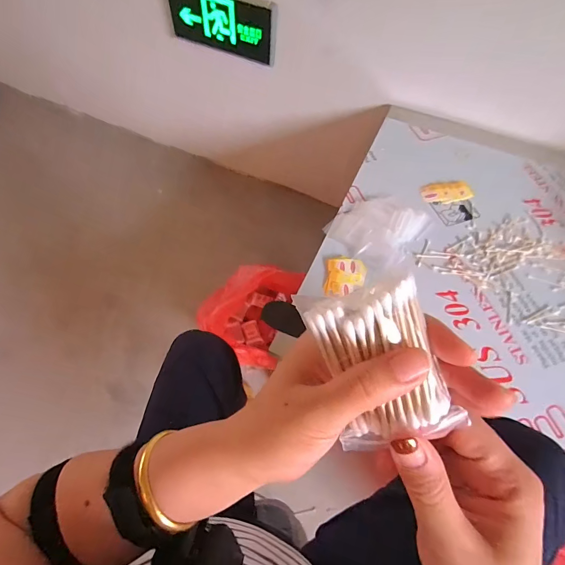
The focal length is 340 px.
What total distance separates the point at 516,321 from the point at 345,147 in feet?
3.29

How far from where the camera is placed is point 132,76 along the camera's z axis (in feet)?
6.25

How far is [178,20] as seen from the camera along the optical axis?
1.07m

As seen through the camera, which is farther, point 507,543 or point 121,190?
point 121,190

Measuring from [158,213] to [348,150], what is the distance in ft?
2.77

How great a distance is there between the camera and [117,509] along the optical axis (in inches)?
7.99

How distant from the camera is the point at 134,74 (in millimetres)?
1894

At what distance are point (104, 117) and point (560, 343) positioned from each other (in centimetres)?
233.0

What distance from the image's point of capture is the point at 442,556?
162 mm

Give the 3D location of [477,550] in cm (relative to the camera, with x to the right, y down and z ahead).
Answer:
(9.2, 12.7, 15.9)

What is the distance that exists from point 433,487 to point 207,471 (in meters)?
0.12

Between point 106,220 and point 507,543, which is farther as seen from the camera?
point 106,220

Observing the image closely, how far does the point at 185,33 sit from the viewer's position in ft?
3.63

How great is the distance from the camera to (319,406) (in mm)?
156

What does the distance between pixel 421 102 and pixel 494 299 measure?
2.664 feet

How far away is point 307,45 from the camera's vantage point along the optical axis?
1291mm

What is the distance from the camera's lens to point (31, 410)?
1.03 metres

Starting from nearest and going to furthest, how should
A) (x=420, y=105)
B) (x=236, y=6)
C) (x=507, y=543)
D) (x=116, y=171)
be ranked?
(x=507, y=543), (x=236, y=6), (x=420, y=105), (x=116, y=171)

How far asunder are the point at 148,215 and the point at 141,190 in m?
0.12

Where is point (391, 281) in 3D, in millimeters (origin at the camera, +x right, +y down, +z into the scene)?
(224, 1, 724)

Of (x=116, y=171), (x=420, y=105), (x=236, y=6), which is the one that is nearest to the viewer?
(x=236, y=6)

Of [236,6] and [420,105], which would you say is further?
[420,105]

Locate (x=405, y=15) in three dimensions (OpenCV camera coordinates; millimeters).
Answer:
(375, -819, 1125)
